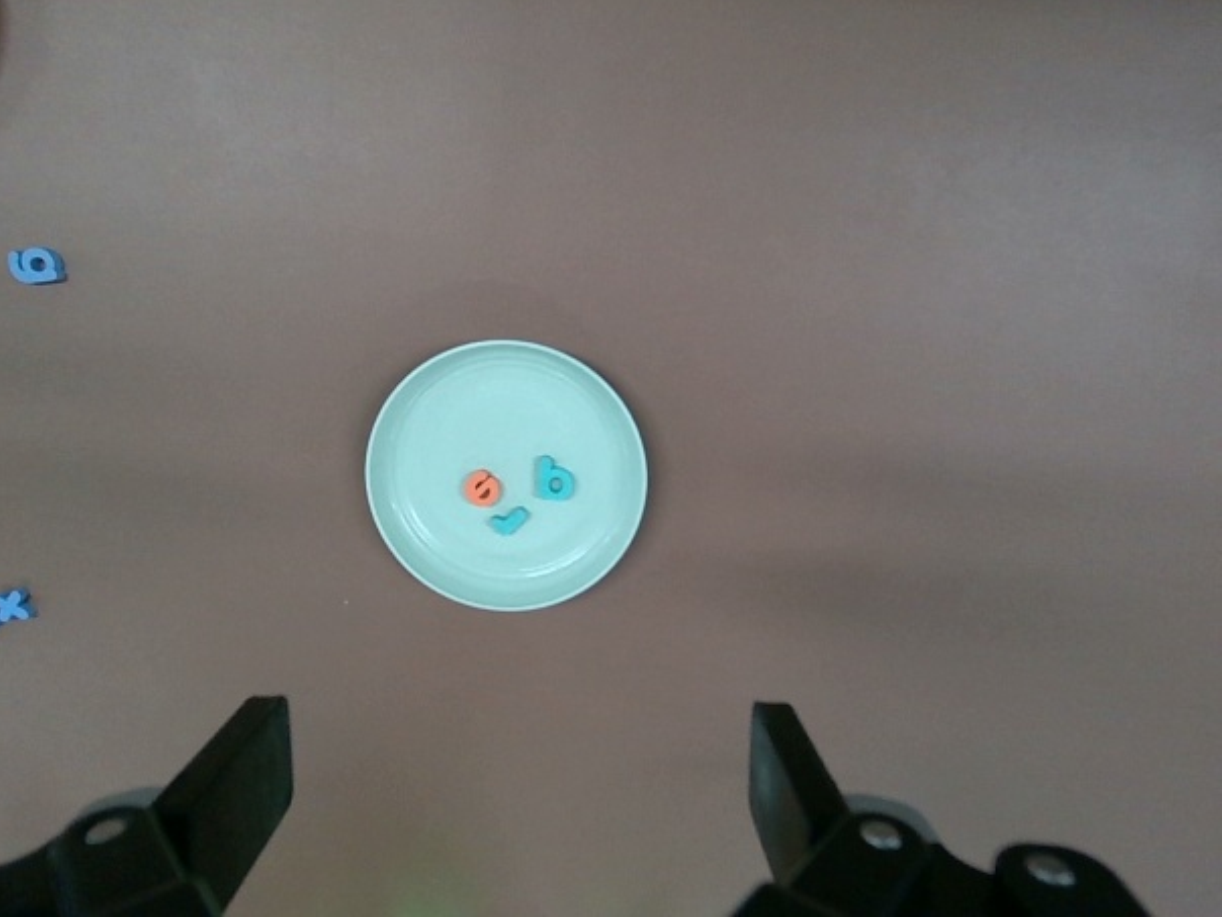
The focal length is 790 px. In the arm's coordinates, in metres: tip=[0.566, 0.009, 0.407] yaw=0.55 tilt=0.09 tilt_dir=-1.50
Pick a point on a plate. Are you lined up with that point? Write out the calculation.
Plate: pixel (504, 470)
Spot straight below the gripper: (582, 408)
Offset right in the picture: about -0.057 m
Offset up in the picture: about -0.046 m
Picture right, in the arm's axes = (cos(yaw), sin(yaw)) = (cos(0.55), sin(0.55)) = (0.853, 0.523)
Picture up, in the arm's axes = (-sin(yaw), cos(yaw)) = (-0.523, 0.853)
Move = offset right * picture right + offset up * picture up = -0.057 * (0.853, 0.523) + (-0.046) * (-0.523, 0.853) = (-0.025, -0.069) m
Goal = tip + move = (0.566, 0.009) + (-0.025, -0.069) = (0.541, -0.060) m
Length of the move = sqrt((-0.025)^2 + (-0.069)^2) = 0.073 m
Lined up (within 0.02 m)? 0.073 >= 0.02, so no
